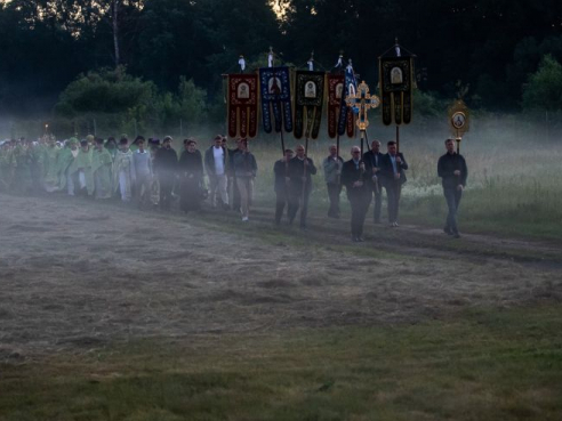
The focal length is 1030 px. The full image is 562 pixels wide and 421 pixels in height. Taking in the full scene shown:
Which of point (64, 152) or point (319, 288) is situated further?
point (64, 152)

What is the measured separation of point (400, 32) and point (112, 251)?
51.2m

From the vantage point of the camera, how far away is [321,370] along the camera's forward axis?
10.1 meters

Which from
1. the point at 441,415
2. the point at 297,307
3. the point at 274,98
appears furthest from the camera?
the point at 274,98

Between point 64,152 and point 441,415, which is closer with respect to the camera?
point 441,415

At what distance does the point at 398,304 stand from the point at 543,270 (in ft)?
13.8

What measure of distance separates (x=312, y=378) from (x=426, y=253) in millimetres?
9963

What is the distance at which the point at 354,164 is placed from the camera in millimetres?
22212

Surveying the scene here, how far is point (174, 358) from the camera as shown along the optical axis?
1073 centimetres

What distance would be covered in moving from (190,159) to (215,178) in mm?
2402

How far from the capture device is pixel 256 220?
2650cm

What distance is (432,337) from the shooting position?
11555mm

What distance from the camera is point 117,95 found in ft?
192

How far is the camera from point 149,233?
74.4ft

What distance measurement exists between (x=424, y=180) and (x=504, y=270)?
631 inches

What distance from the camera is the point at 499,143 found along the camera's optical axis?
139 feet

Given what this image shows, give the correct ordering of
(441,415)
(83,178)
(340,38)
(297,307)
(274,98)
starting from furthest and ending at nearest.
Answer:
1. (340,38)
2. (83,178)
3. (274,98)
4. (297,307)
5. (441,415)

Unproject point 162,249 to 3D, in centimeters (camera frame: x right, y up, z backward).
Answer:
(-226, -74, -1960)

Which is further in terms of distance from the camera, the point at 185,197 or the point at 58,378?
the point at 185,197

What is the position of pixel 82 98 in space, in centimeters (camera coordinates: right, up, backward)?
(-1140, 644, -5859)

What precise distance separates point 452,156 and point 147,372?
13.4 metres

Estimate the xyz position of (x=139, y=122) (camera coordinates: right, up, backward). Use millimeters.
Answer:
(-7542, 4704, -54644)

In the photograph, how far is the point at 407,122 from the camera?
24.8 metres
